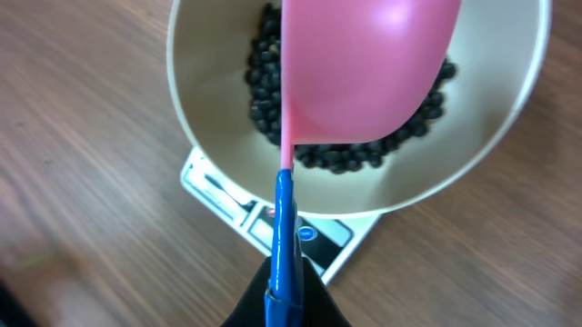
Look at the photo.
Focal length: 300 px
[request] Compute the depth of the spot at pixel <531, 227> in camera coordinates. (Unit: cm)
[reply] ~19.8 centimetres.
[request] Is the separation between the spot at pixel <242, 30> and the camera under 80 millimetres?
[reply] No.
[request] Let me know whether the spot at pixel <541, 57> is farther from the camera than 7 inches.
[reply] No.
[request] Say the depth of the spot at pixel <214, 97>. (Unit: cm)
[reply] ~18.0 centimetres.
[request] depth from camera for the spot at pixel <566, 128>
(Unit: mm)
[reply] ~192 millimetres.
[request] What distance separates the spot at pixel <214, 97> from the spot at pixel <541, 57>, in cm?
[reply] ~15.7 centimetres.
